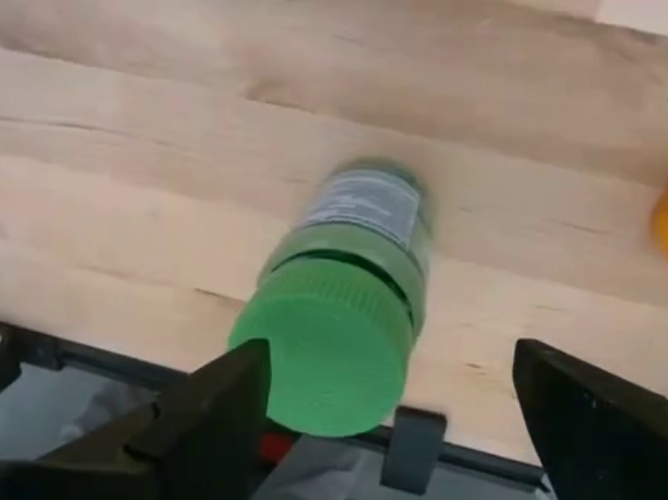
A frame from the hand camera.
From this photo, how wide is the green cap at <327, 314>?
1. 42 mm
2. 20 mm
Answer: 1. 42 mm
